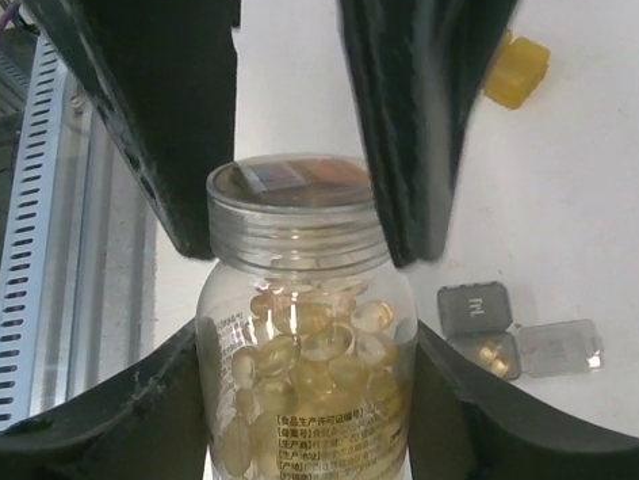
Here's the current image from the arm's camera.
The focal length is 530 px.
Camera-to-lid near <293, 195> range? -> 10cm
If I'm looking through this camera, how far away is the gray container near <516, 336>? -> 31cm
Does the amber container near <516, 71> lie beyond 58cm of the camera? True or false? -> False
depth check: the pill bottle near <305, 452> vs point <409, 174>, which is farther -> The pill bottle near <305, 452>
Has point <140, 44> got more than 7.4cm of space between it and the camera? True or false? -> True
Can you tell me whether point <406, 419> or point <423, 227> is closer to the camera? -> Point <423, 227>
